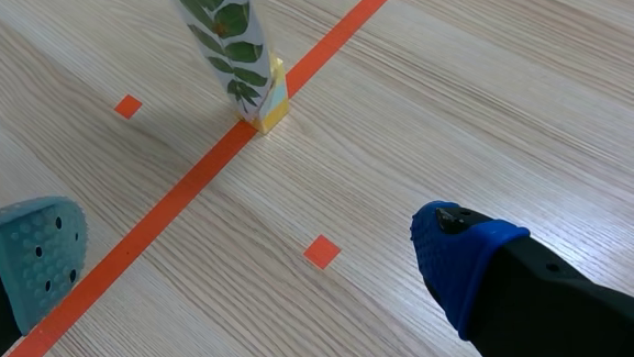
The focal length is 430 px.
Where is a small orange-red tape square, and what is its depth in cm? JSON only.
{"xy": [322, 250], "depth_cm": 31.8}
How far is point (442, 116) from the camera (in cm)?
35.5
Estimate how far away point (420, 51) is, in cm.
38.4
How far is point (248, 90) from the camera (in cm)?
31.0
